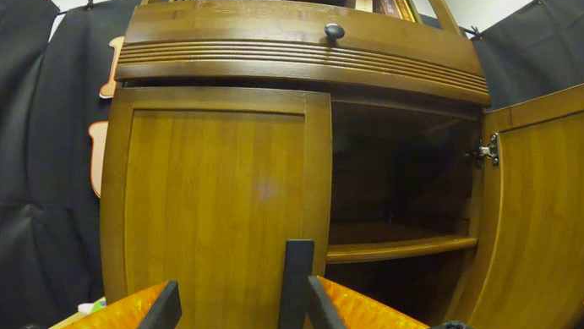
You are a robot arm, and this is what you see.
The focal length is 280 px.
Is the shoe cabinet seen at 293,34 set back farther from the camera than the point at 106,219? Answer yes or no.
yes
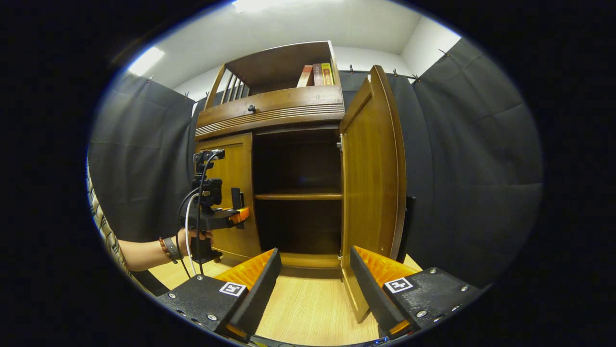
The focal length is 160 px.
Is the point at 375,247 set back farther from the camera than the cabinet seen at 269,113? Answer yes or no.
no
